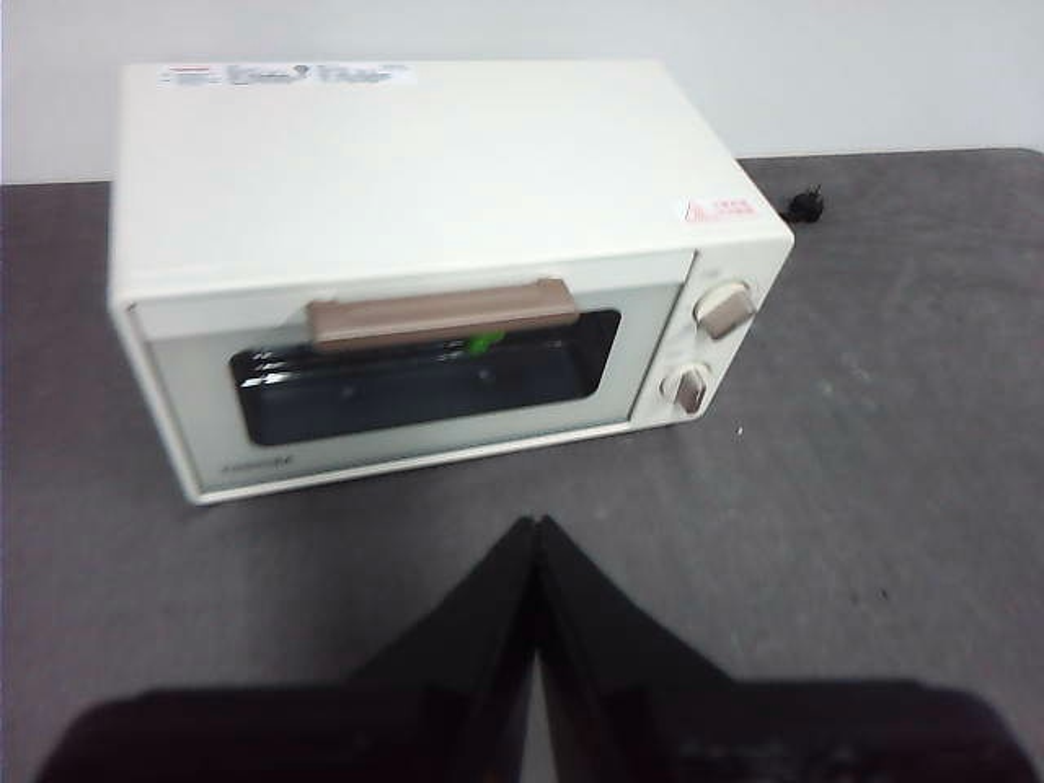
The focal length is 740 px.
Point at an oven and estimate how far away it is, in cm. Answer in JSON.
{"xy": [410, 163], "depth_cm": 41.5}
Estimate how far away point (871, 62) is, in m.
0.82
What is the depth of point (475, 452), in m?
0.51
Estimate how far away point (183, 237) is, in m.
0.35
